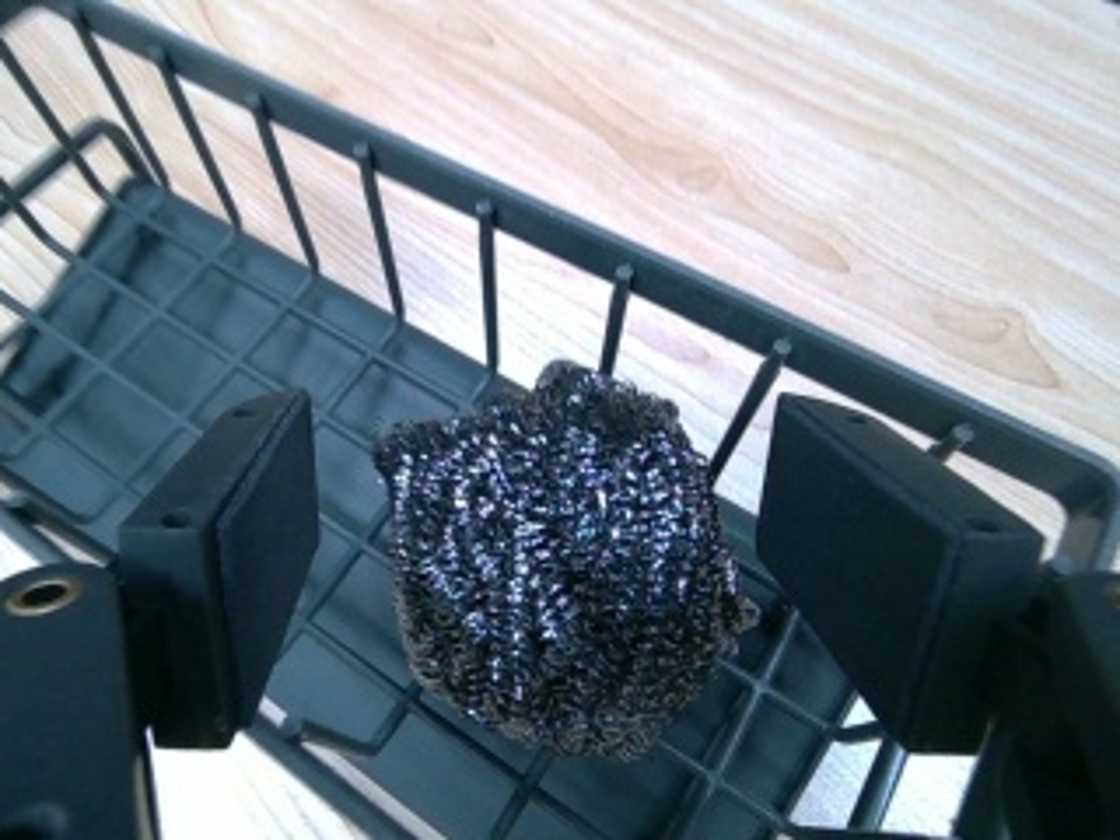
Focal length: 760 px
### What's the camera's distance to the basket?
The basket is at a depth of 218 millimeters.

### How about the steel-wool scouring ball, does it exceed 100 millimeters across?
No.

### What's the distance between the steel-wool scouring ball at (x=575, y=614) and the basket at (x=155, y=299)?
The distance from the steel-wool scouring ball at (x=575, y=614) to the basket at (x=155, y=299) is 164 millimeters.

